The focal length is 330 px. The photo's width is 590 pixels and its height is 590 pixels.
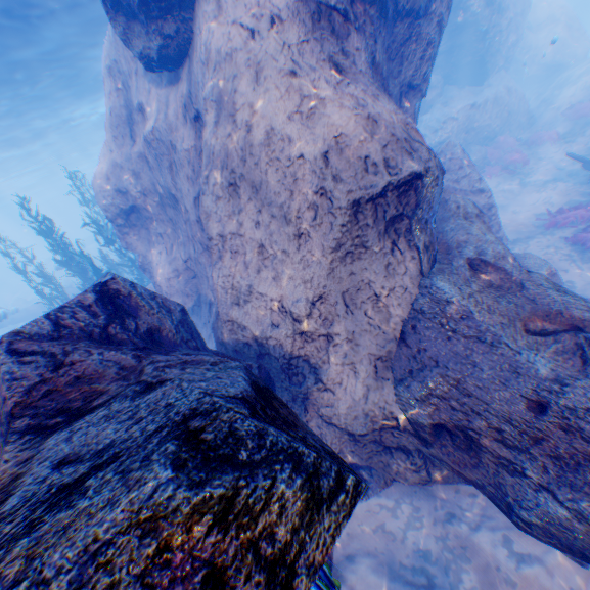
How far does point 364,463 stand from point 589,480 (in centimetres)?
287

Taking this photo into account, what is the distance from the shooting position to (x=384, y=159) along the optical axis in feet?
15.4

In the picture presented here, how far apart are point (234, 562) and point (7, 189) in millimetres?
57652

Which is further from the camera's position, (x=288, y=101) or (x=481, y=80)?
(x=481, y=80)

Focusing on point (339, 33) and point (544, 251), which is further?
point (544, 251)

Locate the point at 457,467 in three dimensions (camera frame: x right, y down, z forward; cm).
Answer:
(210, 223, 424)

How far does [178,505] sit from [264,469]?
392 millimetres

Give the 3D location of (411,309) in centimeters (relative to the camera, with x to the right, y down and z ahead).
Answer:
(171, 21, 480)

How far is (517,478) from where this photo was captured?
3.65 m

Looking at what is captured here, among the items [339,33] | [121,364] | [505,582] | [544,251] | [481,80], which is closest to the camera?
[121,364]

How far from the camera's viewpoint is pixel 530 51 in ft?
75.9

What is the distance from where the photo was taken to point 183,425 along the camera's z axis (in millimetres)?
1825

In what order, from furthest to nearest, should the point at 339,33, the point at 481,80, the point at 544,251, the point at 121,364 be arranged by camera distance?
the point at 481,80 → the point at 544,251 → the point at 339,33 → the point at 121,364

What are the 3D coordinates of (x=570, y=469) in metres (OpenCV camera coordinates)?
(2.87, 1.82, 3.42)

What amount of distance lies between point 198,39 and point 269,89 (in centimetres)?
225

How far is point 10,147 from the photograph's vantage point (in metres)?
25.6

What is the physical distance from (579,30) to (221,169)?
107 feet

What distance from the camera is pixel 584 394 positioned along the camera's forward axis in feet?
11.2

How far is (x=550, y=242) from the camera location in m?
11.5

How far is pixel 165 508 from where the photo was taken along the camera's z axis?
1.35m

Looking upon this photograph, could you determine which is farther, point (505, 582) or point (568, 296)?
point (568, 296)

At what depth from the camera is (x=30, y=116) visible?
68.7 ft

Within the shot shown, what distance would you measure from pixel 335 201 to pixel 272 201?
3.26ft
